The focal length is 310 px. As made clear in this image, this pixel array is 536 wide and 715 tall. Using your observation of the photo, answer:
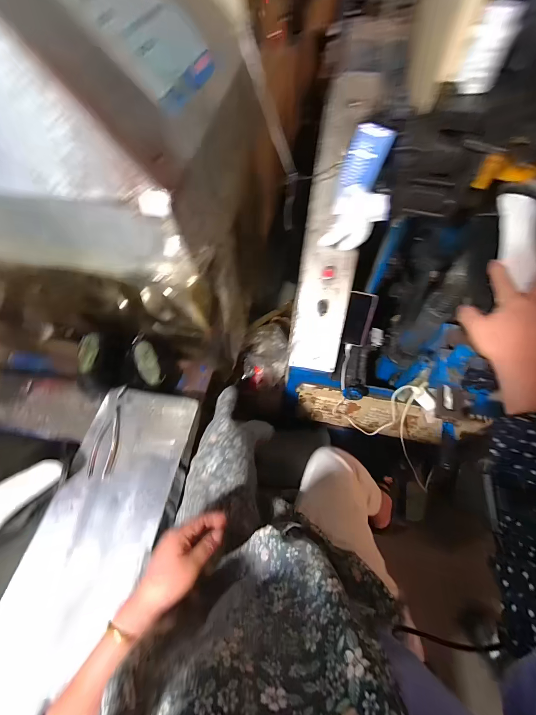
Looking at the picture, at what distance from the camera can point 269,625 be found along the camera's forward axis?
30.8 cm

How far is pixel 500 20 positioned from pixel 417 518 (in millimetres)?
1334

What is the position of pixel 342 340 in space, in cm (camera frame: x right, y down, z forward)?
(20.7, -4.7, 85.4)

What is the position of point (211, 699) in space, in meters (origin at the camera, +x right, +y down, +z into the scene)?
(-0.041, 0.246, 0.220)

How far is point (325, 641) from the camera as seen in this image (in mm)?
265

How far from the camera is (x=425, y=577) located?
1116 mm

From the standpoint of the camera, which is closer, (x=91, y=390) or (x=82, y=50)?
(x=82, y=50)

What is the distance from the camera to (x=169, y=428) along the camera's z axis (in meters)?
0.667

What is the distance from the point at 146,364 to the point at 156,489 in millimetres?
287

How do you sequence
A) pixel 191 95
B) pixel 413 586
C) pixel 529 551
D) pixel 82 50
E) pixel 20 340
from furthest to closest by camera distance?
pixel 413 586, pixel 20 340, pixel 191 95, pixel 82 50, pixel 529 551

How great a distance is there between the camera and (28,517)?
59.7cm

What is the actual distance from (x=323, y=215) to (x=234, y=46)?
14.30 inches

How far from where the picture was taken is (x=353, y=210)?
23.66 inches

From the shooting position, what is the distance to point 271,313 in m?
1.237

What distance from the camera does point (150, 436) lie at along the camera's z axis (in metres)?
0.662

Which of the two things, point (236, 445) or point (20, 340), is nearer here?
point (236, 445)

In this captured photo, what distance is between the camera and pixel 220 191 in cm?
55.6

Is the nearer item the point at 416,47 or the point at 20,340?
the point at 416,47

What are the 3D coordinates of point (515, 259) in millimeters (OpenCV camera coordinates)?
(360, -143, 444)

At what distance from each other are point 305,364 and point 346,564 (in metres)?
0.493

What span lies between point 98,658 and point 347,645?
0.285 metres

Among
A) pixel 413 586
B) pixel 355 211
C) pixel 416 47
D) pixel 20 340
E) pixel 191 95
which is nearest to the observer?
pixel 191 95

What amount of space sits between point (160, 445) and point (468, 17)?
2.838 ft
